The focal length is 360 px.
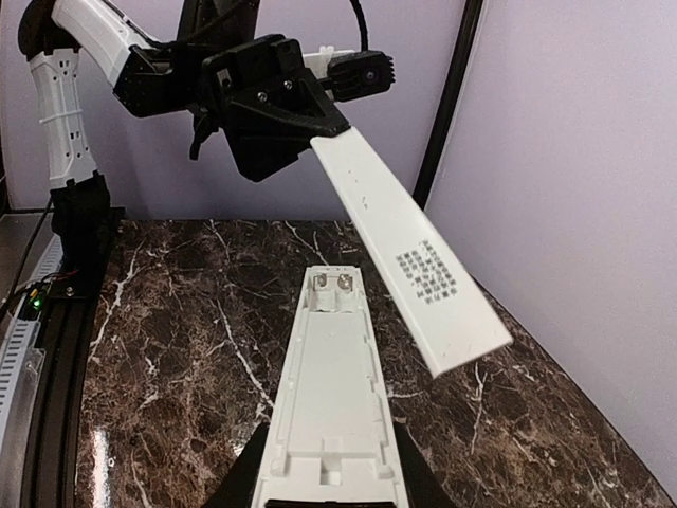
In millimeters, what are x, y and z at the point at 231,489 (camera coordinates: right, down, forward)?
(-20, 47, 61)

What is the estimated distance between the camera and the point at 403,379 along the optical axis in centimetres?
45.4

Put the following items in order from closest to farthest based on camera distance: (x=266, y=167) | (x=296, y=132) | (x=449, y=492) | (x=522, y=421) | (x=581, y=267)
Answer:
(x=296, y=132) < (x=266, y=167) < (x=449, y=492) < (x=522, y=421) < (x=581, y=267)

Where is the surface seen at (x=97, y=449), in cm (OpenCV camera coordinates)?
(-22.9, 19.3, 27.4)

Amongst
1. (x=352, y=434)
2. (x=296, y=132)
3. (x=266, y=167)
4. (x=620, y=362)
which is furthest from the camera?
(x=620, y=362)

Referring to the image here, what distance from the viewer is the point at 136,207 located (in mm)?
697

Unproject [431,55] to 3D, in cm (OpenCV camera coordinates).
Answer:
(24.5, -47.5, 75.4)

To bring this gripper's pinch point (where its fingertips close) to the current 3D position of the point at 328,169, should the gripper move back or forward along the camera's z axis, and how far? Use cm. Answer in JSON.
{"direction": "forward", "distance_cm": 8.3}

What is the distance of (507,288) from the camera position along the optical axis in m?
0.685

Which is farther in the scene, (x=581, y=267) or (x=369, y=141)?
(x=369, y=141)

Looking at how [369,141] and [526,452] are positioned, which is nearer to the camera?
[526,452]

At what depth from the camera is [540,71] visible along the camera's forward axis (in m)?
0.572

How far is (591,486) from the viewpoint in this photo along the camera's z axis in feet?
1.047

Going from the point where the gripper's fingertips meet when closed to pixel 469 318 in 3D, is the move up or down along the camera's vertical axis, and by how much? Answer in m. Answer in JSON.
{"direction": "up", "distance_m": 0.030}

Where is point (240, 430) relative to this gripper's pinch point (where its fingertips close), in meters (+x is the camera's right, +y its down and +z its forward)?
(-0.093, 0.133, 0.251)

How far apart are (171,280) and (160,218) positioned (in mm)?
261

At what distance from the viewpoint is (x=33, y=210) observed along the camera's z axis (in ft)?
1.967

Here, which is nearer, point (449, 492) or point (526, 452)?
point (449, 492)

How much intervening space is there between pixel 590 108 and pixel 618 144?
8.6 cm

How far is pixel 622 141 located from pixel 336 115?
0.537 metres

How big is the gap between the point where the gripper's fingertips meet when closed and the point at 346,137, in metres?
0.155

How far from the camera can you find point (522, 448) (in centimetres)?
37.4

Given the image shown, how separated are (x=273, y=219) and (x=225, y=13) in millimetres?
584

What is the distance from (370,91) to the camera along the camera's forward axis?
0.280 m

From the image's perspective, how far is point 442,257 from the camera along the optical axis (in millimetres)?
136

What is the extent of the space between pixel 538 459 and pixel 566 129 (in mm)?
548

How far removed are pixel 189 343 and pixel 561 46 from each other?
0.809 m
